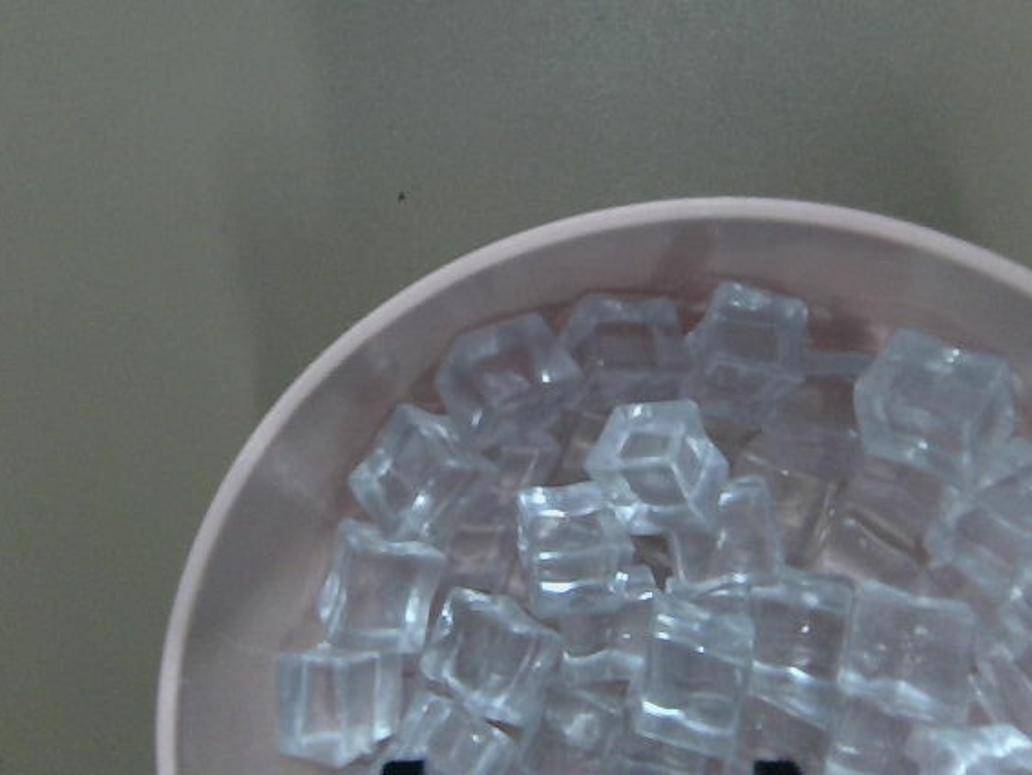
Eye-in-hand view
The depth of the pink bowl is 14.9 cm.
The estimated depth of the ice at column 656, row 463 from the camera is 18.5 cm.
From the image, the width of the ice at column 656, row 463 is estimated at 2.4 cm.
